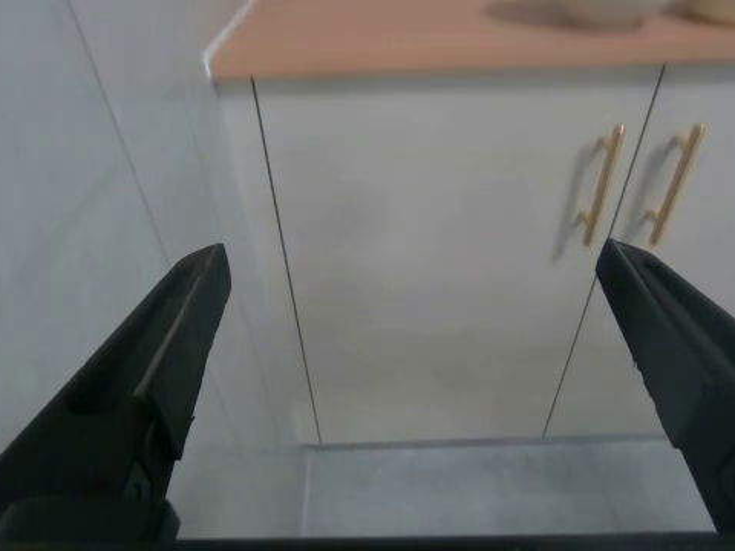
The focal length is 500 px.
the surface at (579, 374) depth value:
671 millimeters.
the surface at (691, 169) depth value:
473 millimeters.
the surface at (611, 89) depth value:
422 millimeters.
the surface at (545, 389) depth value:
693 millimeters.
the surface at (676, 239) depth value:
529 millimeters.
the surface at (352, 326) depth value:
605 millimeters.
